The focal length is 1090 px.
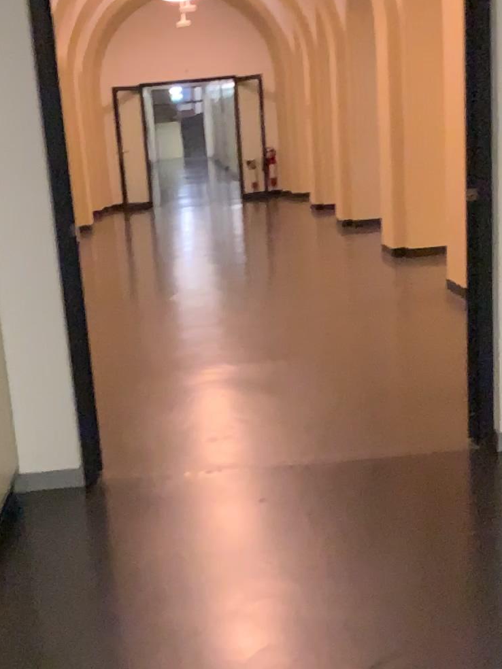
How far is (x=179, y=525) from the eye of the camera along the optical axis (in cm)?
406

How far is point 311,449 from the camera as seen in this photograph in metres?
4.84

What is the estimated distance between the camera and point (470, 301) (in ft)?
15.4

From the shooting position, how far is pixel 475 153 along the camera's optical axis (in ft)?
14.9

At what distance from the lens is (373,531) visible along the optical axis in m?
3.91

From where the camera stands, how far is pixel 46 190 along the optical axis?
445 cm

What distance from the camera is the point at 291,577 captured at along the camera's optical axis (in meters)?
3.55

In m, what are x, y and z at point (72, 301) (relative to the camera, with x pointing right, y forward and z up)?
(-0.75, 4.57, 0.14)

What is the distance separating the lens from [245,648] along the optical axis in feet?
10.1

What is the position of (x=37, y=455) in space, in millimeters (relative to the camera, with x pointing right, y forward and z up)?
(-909, 4553, -511)

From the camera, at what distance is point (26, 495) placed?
14.8 ft

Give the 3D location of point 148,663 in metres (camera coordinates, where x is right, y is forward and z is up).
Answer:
(-0.29, 3.02, -0.93)
